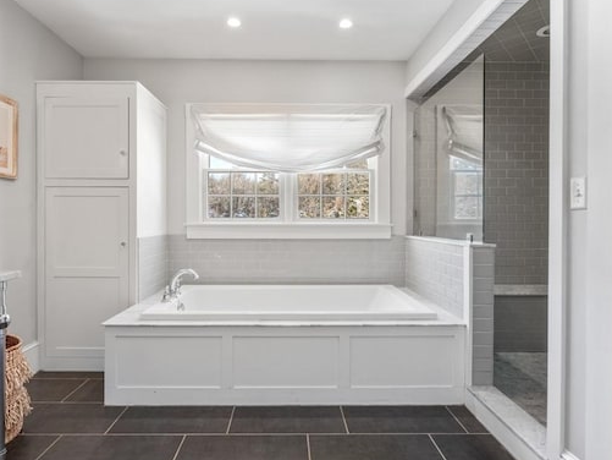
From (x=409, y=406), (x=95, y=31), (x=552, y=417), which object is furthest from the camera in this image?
(x=95, y=31)

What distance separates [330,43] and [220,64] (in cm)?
97

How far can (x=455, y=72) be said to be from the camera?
306cm

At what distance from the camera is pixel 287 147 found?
3583mm

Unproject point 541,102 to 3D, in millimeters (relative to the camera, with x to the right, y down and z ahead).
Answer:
(2003, -1088, 3673)

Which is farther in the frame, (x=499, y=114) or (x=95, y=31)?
(x=499, y=114)

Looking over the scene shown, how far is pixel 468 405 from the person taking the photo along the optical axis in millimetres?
2518

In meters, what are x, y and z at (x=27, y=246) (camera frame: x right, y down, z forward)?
(-1.92, 0.11, 2.85)

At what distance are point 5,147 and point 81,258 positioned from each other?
87cm

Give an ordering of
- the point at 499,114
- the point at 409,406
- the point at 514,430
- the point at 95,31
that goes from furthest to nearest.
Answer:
the point at 499,114
the point at 95,31
the point at 409,406
the point at 514,430

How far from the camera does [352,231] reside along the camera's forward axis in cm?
368

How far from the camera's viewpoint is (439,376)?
2.56m

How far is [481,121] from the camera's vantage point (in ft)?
9.21

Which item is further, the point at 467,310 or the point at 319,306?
the point at 319,306

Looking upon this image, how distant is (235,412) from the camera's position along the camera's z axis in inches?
94.8

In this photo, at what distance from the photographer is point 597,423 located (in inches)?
57.7

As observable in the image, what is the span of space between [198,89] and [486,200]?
2497 millimetres

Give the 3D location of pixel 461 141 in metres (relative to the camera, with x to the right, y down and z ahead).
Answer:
(1.06, -0.61, 2.94)

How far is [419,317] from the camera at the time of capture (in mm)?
2573

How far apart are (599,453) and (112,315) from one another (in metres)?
2.82

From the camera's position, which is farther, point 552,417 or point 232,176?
point 232,176

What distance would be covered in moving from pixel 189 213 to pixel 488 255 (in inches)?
92.7

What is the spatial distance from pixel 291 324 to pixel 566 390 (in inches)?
53.7
